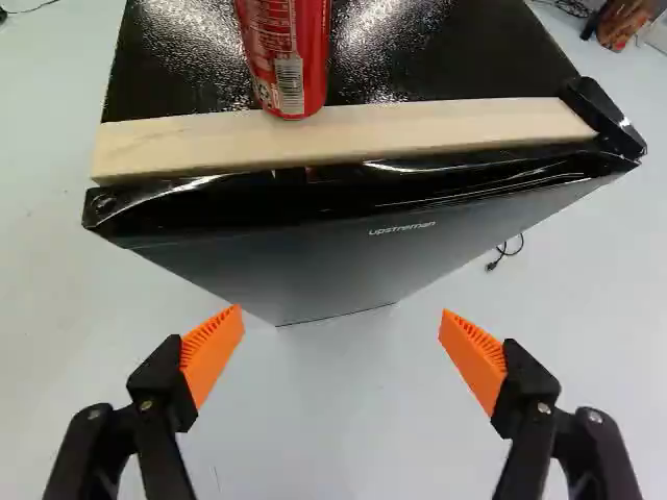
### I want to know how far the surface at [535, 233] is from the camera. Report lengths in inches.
Roughly 46.5 in.

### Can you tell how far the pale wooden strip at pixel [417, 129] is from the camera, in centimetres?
About 21.3 cm from the camera.

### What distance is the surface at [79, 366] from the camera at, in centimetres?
Somewhere near 74.8 cm.

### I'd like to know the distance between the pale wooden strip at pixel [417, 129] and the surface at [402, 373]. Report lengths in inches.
About 34.6 in.

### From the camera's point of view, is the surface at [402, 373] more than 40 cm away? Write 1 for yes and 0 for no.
1

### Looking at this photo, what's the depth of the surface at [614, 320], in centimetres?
The depth is 106.7 cm.

